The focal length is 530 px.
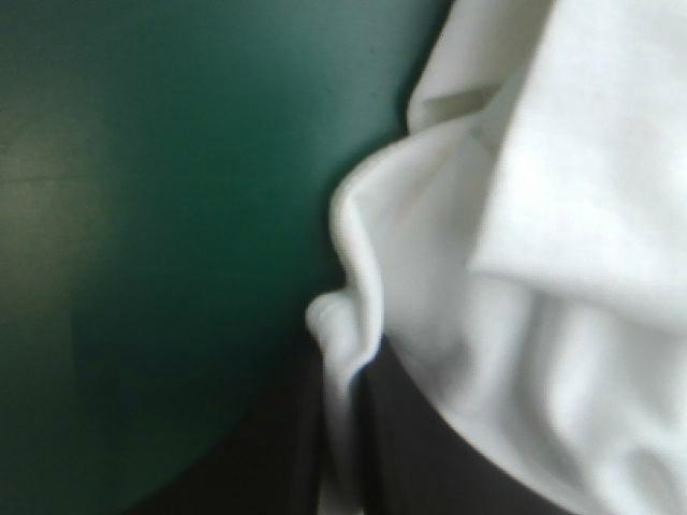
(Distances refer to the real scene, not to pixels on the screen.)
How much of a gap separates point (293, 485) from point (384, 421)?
2.1cm

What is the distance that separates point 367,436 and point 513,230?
45mm

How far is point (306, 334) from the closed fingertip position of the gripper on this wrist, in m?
0.01

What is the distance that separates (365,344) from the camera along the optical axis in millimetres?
106

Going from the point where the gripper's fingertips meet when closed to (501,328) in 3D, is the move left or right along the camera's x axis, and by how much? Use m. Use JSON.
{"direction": "right", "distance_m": 0.030}

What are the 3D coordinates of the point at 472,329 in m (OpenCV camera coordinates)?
(0.026, 0.019, 0.104)

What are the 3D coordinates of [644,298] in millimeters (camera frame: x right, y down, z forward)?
(57, 13, 100)

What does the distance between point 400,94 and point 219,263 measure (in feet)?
0.16

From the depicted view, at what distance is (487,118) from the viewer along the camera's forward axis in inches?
3.88

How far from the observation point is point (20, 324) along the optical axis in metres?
0.11

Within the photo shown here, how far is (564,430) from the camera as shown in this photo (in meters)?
0.11

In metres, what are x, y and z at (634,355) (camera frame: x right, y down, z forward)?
(0.059, 0.025, 0.107)

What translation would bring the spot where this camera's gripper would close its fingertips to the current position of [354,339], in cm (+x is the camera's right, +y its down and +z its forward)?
(0.1, -1.1, -1.8)

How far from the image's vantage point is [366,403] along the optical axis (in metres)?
0.09

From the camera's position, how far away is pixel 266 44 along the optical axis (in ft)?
0.32

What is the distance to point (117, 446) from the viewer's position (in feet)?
0.38

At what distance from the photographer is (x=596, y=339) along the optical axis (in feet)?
0.35

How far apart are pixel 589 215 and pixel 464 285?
26mm

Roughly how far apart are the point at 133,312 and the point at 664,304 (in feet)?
0.34

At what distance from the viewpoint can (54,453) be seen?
115mm
